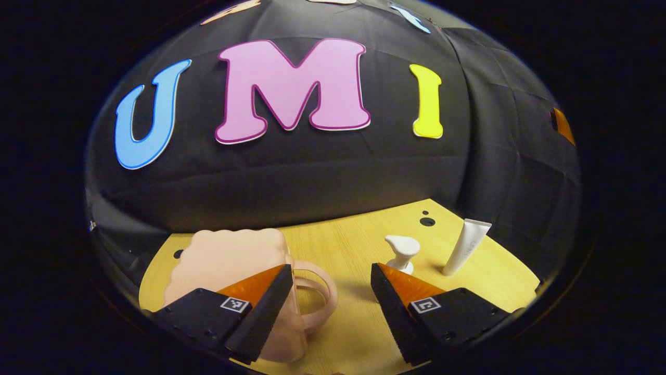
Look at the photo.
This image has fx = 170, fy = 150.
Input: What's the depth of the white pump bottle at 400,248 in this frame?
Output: ~7.5 inches
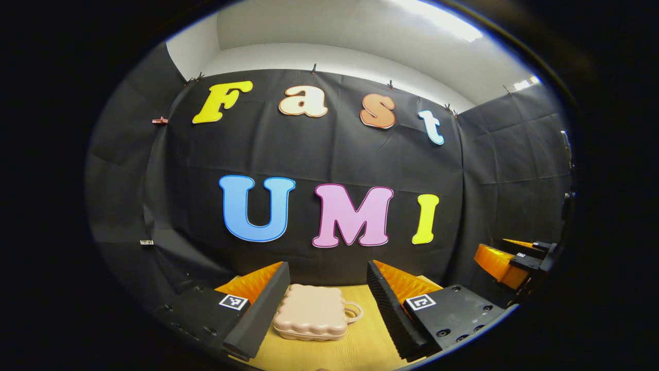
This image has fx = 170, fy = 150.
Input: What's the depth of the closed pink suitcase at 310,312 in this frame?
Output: ~14.7 inches
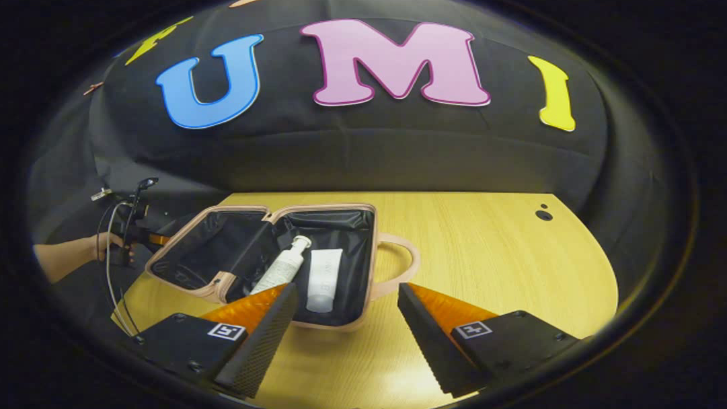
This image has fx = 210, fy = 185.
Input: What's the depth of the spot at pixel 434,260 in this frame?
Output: ~14.2 inches
